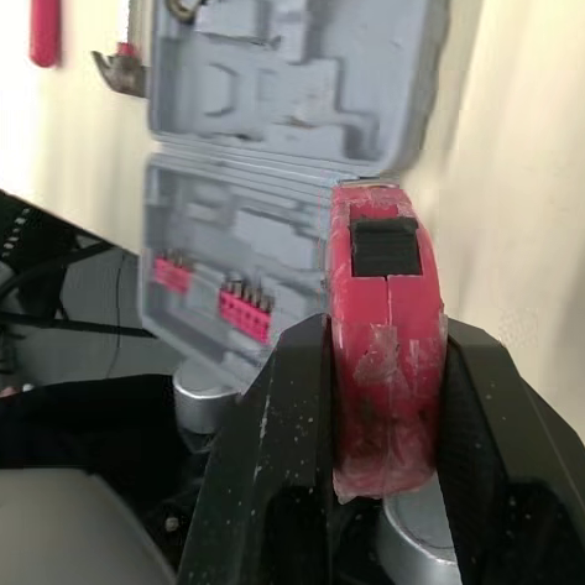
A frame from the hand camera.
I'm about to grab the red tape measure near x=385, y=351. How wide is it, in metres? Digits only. 0.017
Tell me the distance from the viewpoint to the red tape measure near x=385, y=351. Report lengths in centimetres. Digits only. 7.2
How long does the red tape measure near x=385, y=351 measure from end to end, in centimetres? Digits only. 6.1
